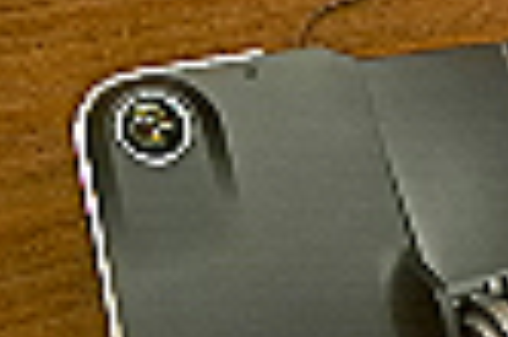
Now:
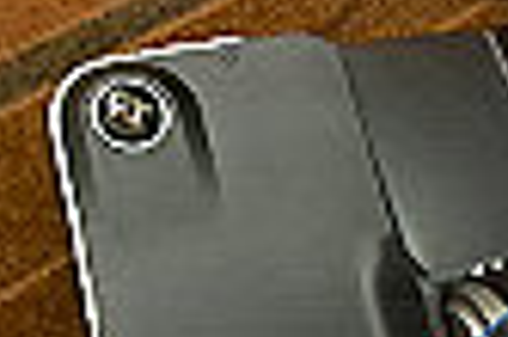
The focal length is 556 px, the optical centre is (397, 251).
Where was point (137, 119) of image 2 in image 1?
moved
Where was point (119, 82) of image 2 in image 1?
moved
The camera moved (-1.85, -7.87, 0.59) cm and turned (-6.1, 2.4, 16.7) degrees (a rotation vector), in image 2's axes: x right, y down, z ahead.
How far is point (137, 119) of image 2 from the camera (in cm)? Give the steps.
Match in image 1: it moved, so can't triangulate
Estimated depth ≈ 40.5 cm
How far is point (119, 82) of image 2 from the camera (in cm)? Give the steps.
Match in image 1: it moved, so can't triangulate
Estimated depth ≈ 40.4 cm
